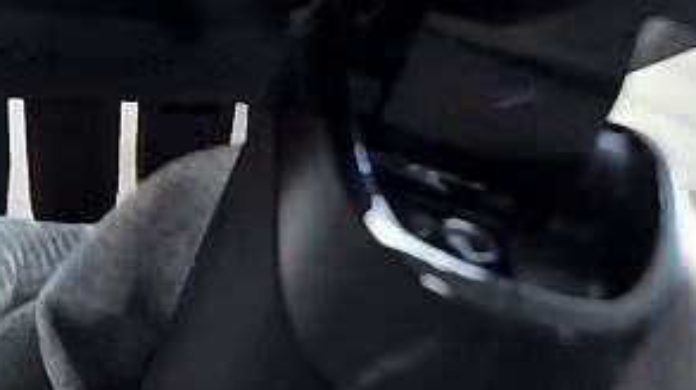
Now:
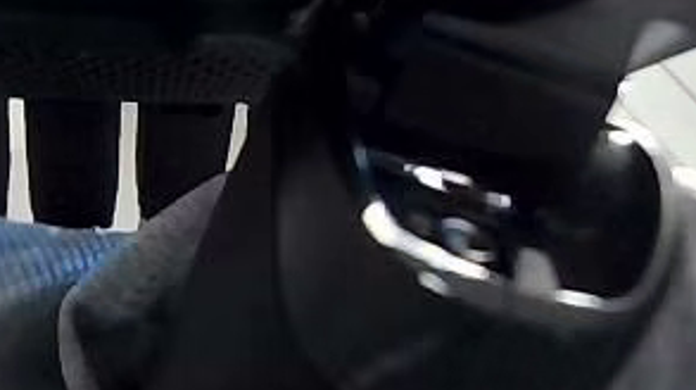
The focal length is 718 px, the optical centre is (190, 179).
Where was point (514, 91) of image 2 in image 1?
on the gripper
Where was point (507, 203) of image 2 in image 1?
on the gripper
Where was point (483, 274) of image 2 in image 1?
on the gripper
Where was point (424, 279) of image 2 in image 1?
on the gripper
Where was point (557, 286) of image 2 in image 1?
on the gripper
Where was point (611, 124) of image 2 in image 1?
on the gripper
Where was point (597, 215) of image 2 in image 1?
on the gripper
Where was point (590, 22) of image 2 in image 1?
on the gripper
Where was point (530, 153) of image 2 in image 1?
on the gripper
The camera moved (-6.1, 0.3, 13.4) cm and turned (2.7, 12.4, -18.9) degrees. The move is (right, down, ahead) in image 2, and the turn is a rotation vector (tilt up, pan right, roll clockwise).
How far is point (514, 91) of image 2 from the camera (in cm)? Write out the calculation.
Same point in image 1: it moves with the camera, so can't triangulate
Depth by eye ≈ 6.9 cm
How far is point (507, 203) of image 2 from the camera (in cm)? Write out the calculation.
Same point in image 1: it moves with the camera, so can't triangulate
Depth by eye ≈ 7.0 cm
